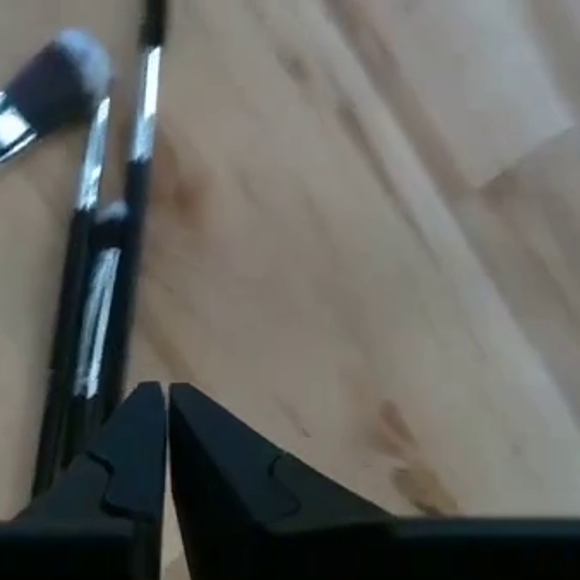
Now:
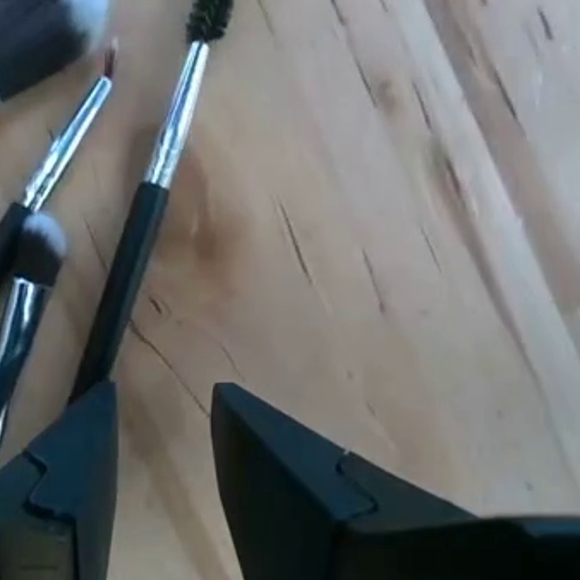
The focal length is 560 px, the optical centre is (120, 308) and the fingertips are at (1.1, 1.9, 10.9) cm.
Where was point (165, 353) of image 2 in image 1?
[165, 280]
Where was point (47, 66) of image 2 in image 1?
[68, 116]
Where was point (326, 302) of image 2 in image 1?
[275, 228]
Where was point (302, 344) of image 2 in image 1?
[261, 259]
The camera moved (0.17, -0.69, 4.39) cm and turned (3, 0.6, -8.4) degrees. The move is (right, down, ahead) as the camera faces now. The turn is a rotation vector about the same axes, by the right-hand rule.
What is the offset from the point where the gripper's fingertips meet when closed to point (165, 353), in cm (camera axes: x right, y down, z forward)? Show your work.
In image 1: (165, 280)
Lens distortion: small
Corrected for the turn = (165, 280) rotated by (-3, -0.6, 8.4) degrees = (161, 316)
Shift in y = 316 − 353 = -37 px
Pixels from centre = 316 − 308 = 8 px
Depth = (focal length × move down − pixels from centre × move ahead) / shift = (560 × (-0.69) − 8 × 4.39) / (-37) = (-386.4 − 35.12) / (-37) = -421.52 / (-37) = 11.4 cm
Right of the camera = (x − centre x) × depth / focal length = (165 − 120) × 11.4 / 560 = 0.9 cm
Down from the camera = (y − centre y) × depth / focal length = (353 − 308) × 11.4 / 560 = 0.9 cm
From the fingertips = (right, down, depth) − fingertips = (0.9, 0.9, 11.4) − (1.1, 1.9, 10.9) = (-0.2, -1.0, 0.5) cm
Between the fingers? maybe
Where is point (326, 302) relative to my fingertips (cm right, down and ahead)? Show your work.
In image 1: (275, 228)
Lens distortion: small
Corrected for the turn = (275, 228) rotated by (-3, -0.6, 8.4) degrees = (276, 281)
Shift in x = 276 − 326 = -50 px
Pixels from centre = 276 − 120 = 156 px
Depth = (focal length × move right − pixels from centre × move ahead) / shift = (560 × 0.17 − 156 × 4.39) / (-50) = (95.2 − 684.84) / (-50) = -589.64 / (-50) = 11.8 cm
Right of the camera = (x − centre x) × depth / focal length = (326 − 120) × 11.8 / 560 = 4.3 cm
Down from the camera = (y − centre y) × depth / focal length = (302 − 308) × 11.8 / 560 = -0.1 cm
From the fingertips = (right, down, depth) − fingertips = (4.3, -0.1, 11.8) − (1.1, 1.9, 10.9) = (3.2, -2.0, 0.9) cm
Between the fingers? no
